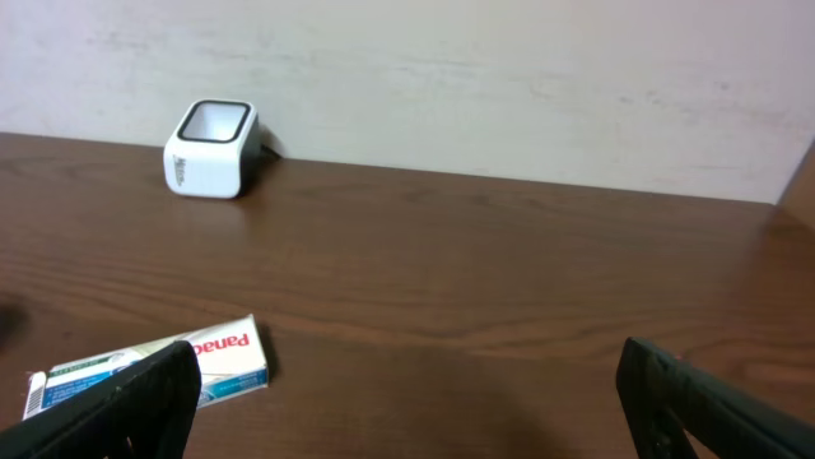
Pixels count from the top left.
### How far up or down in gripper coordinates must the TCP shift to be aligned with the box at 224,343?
10.9 centimetres down

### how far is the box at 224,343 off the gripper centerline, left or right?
11.8 centimetres left

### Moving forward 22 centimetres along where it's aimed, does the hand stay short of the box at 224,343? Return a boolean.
false

